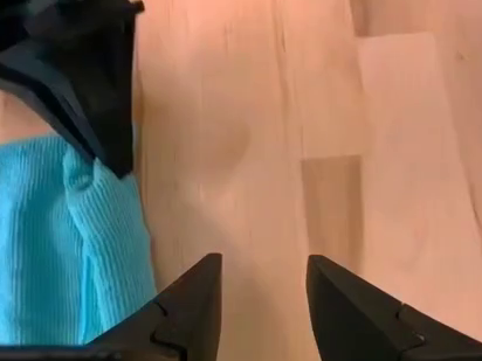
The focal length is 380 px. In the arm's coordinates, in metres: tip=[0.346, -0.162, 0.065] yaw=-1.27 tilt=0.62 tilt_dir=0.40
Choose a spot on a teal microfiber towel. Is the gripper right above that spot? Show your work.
Teal microfiber towel: at (6, 249)
Where the gripper would land: (270, 286)
Offset right in the picture ≈ -0.121 m
Offset up in the picture ≈ 0.016 m
Picture right, in the arm's axes = (cos(yaw), sin(yaw)) = (cos(-1.27), sin(-1.27)) = (0.296, -0.955)
Picture up, in the arm's axes = (-sin(yaw), cos(yaw)) = (0.955, 0.296)
Move = offset right × picture right + offset up × picture up = -0.121 × (0.296, -0.955) + 0.016 × (0.955, 0.296) = (-0.021, 0.120) m
Goal = tip + move = (0.346, -0.162) + (-0.021, 0.120) = (0.325, -0.042) m
Distance to move = √((-0.021)² + 0.120²) = 0.122 m
Lined up (within 0.02 m)? 0.122 ≥ 0.02, so no
